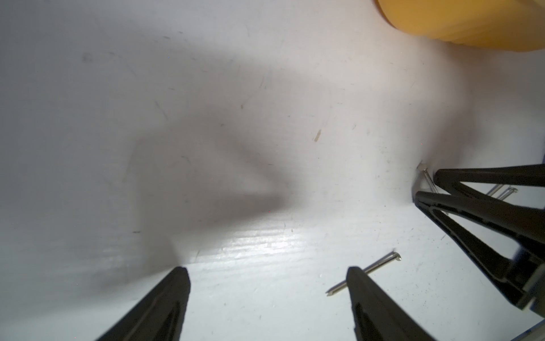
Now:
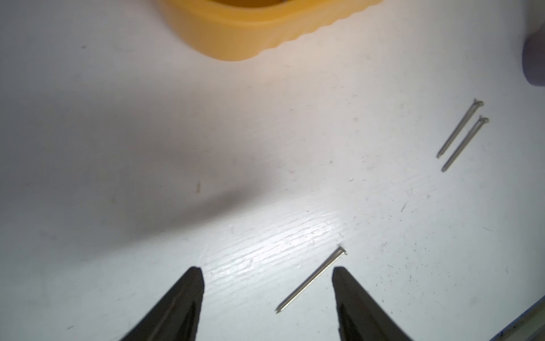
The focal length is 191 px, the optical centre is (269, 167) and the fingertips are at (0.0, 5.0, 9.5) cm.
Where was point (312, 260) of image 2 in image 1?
[369, 256]
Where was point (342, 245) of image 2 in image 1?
[396, 250]
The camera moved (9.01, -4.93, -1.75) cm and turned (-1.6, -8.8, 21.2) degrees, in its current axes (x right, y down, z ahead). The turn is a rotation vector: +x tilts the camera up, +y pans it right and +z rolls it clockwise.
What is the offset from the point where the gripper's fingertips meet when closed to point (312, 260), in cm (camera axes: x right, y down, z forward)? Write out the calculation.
Same point in image 1: (369, 256)
Lens distortion: small
Without the rotation = (369, 256) rotated by (1.6, 8.8, -21.2) degrees = (437, 207)
Parallax in x = 437 - 312 = 125 px
Pixels from centre = 437 - 269 = 168 px
Depth = (focal length × move right - pixels from centre × move ahead) / parallax = (191 × 9.01 - 168 × (-1.75)) / 125 = (1720.91 - (-294)) / 125 = 2014.91 / 125 = 16.1 cm
Right of the camera ≈ 3.6 cm
Down from the camera ≈ 7.4 cm
From the fingertips = (right, down, depth) - fingertips = (3.6, 7.4, 16.1) - (0.0, 5.0, 9.5) = (3.6, 2.4, 6.6) cm
Between the fingers? no
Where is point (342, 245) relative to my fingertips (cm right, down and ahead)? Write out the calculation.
Same point in image 1: (396, 250)
Lens distortion: small
Without the rotation = (396, 250) rotated by (1.6, 8.8, -21.2) degrees = (466, 191)
Parallax in x = 466 - 342 = 124 px
Pixels from centre = 466 - 269 = 197 px
Depth = (focal length × move right - pixels from centre × move ahead) / parallax = (191 × 9.01 - 197 × (-1.75)) / 124 = (1720.91 - (-344.75)) / 124 = 2065.66 / 124 = 16.7 cm
Right of the camera ≈ 6.3 cm
Down from the camera ≈ 6.3 cm
From the fingertips = (right, down, depth) - fingertips = (6.3, 6.3, 16.7) - (0.0, 5.0, 9.5) = (6.3, 1.3, 7.2) cm
Between the fingers? no
